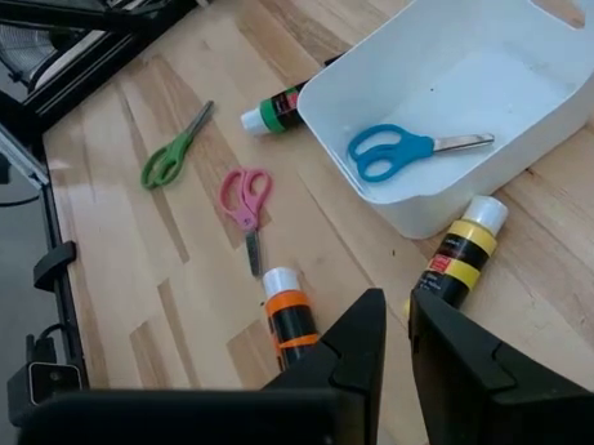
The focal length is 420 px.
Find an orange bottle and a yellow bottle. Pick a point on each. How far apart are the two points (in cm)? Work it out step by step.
Orange bottle: at (287, 316), depth ≈ 30.7 cm
Yellow bottle: at (464, 252), depth ≈ 27.8 cm
Difference across the image ≈ 13.1 cm
Depth difference = 30.7 − 27.8 = 2.9 cm
Distance = √(difference across the image² + depth difference²) = √(13.1² + 2.9²) = 13.4 cm
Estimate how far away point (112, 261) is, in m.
0.447
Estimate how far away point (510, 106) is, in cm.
34.2
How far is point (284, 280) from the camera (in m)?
0.325
